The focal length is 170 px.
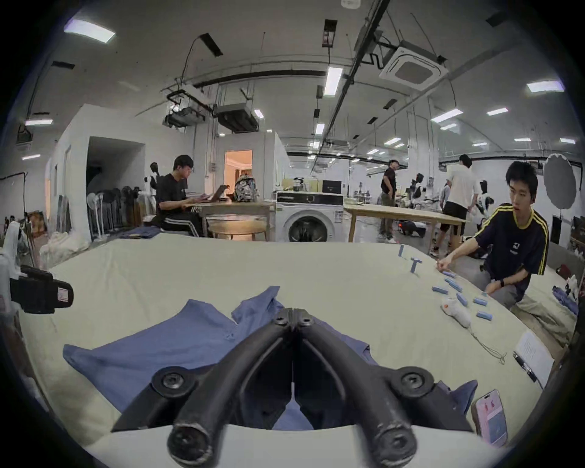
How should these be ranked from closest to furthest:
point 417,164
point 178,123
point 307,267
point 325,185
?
point 307,267, point 178,123, point 417,164, point 325,185

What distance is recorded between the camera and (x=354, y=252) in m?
0.870

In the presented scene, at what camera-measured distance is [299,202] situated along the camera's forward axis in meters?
1.450

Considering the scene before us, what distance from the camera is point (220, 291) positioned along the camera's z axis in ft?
1.585

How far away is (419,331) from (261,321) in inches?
15.52

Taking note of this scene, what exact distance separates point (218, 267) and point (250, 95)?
25.938 feet

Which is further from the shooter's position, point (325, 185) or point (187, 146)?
point (325, 185)

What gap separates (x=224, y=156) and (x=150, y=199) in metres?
3.759

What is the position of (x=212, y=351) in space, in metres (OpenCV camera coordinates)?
(-0.160, 0.234, 0.271)

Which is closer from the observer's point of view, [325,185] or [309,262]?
[309,262]

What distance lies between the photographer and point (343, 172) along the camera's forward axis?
765.8 centimetres

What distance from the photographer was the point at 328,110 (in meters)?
7.042

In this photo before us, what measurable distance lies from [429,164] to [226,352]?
739.2 centimetres

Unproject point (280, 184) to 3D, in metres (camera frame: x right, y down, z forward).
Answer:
(-0.526, -2.116, 7.176)

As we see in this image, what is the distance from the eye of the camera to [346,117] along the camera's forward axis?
287.63 inches

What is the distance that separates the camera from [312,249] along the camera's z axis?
2.940 feet

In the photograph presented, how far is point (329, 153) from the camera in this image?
778.8cm

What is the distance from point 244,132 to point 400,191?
6.427 metres

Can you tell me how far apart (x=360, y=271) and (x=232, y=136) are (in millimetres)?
6936

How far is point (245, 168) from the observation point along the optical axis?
21.146 ft

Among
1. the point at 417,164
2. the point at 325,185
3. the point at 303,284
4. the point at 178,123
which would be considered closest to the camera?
the point at 303,284

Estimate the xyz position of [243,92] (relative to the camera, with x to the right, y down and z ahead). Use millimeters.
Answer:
(-2010, -5824, 5380)

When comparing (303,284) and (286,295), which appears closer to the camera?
(286,295)
